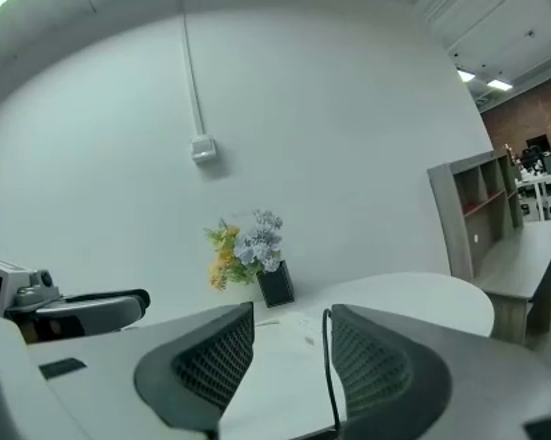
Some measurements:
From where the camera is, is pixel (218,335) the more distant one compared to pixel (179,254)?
No.
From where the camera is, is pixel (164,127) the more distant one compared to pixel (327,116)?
No.
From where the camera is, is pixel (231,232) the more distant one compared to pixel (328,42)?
No.
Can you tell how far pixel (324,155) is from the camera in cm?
79.6 cm.
